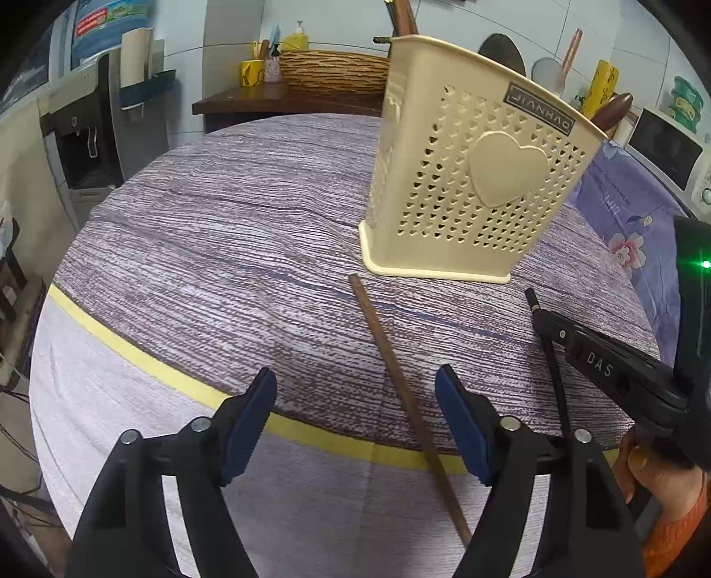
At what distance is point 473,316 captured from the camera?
18.3 centimetres

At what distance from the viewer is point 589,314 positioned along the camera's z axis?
0.21 meters

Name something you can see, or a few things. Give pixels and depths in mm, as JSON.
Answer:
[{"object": "brown chopstick", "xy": [400, 391], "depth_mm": 141}]

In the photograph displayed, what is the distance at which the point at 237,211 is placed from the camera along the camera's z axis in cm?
21.4

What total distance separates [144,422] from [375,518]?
0.420 feet

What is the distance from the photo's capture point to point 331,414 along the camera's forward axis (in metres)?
0.13

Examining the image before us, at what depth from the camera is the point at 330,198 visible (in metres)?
0.24

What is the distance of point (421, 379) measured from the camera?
14.8 cm

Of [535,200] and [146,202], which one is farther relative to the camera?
[146,202]

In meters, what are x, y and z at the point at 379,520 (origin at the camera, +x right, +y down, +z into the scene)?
(0.011, 0.105, 0.097)

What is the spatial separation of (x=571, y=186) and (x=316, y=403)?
21.0 cm

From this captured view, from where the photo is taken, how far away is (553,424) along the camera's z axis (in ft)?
0.45

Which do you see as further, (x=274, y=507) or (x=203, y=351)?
(x=203, y=351)

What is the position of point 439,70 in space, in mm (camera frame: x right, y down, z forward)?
(37, -100, 84)

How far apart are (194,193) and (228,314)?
16.1cm

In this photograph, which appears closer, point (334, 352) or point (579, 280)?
point (334, 352)

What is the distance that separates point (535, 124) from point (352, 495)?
20.9 centimetres

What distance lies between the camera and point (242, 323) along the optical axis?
15.1 centimetres
